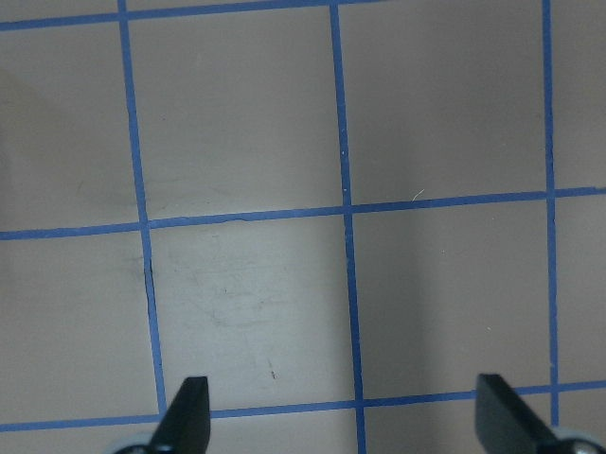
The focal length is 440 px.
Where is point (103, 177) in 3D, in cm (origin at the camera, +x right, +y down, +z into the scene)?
(-23.9, -5.7, 51.4)

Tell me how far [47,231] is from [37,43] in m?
0.22

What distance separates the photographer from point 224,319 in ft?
1.74

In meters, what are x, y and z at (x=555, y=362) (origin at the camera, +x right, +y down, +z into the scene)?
(0.304, 0.168, 0.536)

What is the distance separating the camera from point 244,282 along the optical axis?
20.70 inches

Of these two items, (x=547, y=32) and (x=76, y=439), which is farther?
(x=76, y=439)

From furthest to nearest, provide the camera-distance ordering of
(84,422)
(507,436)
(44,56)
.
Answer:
(84,422) > (44,56) > (507,436)

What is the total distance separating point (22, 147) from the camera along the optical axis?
1.673ft

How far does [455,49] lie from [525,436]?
0.48 metres

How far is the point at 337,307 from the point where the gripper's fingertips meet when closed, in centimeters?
37.1

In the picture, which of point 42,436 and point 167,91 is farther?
point 42,436

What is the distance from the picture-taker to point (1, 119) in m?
0.51

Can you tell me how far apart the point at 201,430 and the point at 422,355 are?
1.461ft

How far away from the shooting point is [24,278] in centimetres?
52.3

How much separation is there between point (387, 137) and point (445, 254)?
0.512 ft

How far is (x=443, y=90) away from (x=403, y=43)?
71 millimetres

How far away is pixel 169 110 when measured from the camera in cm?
50.8

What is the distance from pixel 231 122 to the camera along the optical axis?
1.673 ft

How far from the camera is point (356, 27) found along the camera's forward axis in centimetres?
50.2

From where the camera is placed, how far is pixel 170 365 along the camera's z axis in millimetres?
533

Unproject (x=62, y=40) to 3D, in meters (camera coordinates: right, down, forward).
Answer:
(-0.280, -0.214, 0.500)

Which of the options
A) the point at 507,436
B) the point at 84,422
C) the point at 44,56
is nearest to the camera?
the point at 507,436

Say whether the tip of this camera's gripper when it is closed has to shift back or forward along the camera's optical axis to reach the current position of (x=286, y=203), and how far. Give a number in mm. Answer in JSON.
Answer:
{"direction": "forward", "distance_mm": 358}

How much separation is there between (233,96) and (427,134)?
230 millimetres

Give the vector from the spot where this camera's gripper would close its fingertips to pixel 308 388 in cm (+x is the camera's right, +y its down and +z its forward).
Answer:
(-1.1, 14.1, 37.6)

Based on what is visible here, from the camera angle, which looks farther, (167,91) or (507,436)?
(167,91)

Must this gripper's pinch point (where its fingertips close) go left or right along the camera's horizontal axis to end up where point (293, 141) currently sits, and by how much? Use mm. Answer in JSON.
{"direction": "left", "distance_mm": 28}
